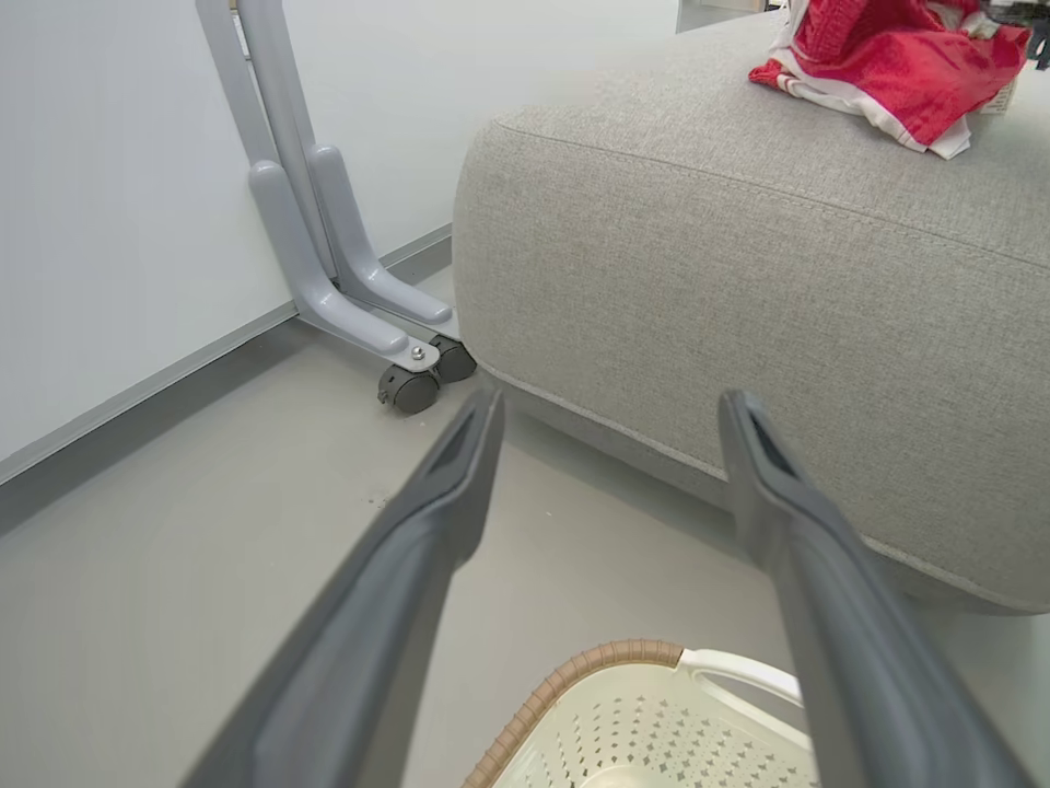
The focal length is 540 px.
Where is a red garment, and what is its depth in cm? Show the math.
Position in the image: (879, 45)
Edge pixels: (794, 35), (995, 93)
Span in the image = sqrt((995 - 794)^2 + (93 - 35)^2) = 209 px
Physical span ≈ 12.6 cm
Distance from the camera = focal length * physical span / span in the image = 540 * 12.6 / 209 = 32.6 cm
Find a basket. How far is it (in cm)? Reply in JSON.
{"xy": [626, 723], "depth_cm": 31.4}
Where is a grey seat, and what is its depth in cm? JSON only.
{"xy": [991, 319], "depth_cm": 28.2}
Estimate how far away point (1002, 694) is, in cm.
41.7
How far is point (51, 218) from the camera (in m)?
0.405
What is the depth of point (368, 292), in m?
0.653
